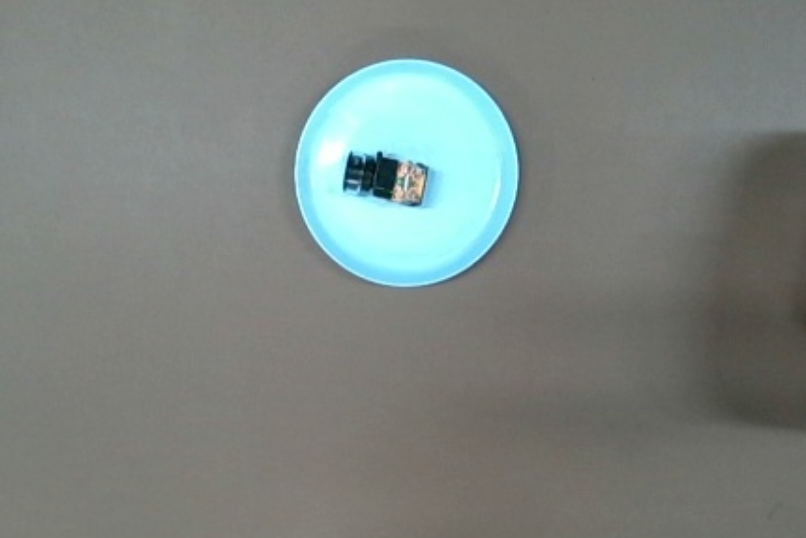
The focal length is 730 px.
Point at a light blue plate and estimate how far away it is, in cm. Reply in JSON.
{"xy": [417, 111], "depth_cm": 60.5}
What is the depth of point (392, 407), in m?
0.658
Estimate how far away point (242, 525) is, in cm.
68.0
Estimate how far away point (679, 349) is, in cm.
64.2
